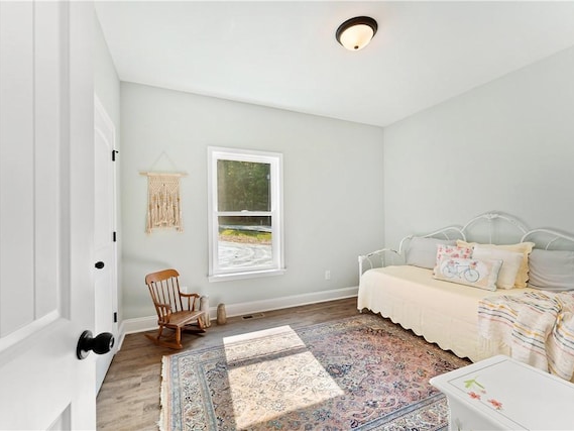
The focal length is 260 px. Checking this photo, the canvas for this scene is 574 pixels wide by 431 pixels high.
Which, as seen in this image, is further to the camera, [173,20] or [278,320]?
[278,320]

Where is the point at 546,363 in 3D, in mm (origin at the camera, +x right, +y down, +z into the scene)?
(1651, 947, 1721)

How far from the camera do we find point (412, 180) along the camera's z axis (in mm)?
3978

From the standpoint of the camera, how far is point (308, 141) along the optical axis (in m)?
3.81

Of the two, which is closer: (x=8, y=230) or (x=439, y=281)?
(x=8, y=230)

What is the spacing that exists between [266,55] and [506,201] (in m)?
2.96

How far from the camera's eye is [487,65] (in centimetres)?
270

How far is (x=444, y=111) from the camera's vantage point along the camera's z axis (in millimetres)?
3520

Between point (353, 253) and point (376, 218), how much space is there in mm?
734

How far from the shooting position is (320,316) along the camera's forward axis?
3.25 metres

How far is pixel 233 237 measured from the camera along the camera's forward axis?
343 cm

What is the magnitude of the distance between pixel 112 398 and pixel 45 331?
1.83 m

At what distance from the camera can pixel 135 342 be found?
2.58 metres

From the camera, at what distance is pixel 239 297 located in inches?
131

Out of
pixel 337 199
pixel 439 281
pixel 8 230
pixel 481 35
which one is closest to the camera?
pixel 8 230

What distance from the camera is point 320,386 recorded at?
1922 mm

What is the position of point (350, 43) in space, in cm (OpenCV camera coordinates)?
(51, -139, 216)

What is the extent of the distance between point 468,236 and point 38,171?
3893 mm

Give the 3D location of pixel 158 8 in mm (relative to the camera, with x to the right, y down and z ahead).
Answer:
(-926, -1491, 1887)

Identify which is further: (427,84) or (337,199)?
(337,199)

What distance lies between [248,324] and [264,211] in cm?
144

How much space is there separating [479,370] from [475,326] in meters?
0.98

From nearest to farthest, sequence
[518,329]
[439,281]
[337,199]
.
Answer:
[518,329], [439,281], [337,199]
